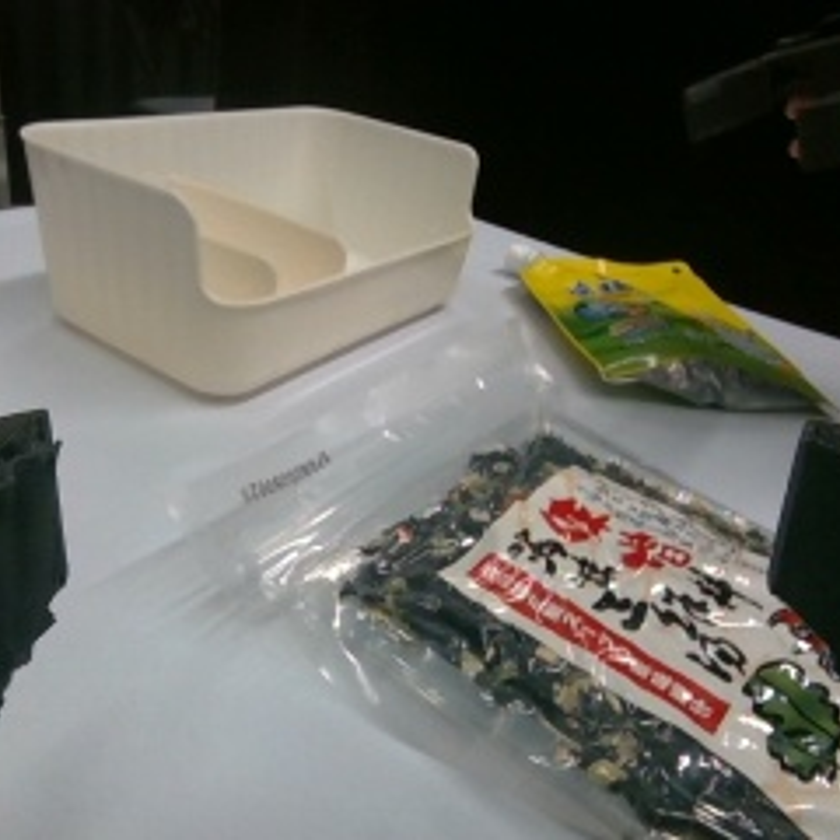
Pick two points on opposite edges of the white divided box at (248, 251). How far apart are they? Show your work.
True span: about 22.5 cm
Edges: (47, 263), (466, 239)
Apparent span = sqrt((466 - 47)^2 + (263 - 239)^2) = 420 px
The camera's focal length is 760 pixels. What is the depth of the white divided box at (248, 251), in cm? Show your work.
Depth = focal length * true span / apparent span = 760 * 22.5 / 420 = 40.7 cm
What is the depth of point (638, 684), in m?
0.205
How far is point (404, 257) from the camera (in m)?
0.394
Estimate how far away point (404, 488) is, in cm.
30.3
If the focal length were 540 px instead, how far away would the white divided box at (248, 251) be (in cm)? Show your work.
Depth = focal length * true span / apparent span = 540 * 22.5 / 420 = 28.9 cm
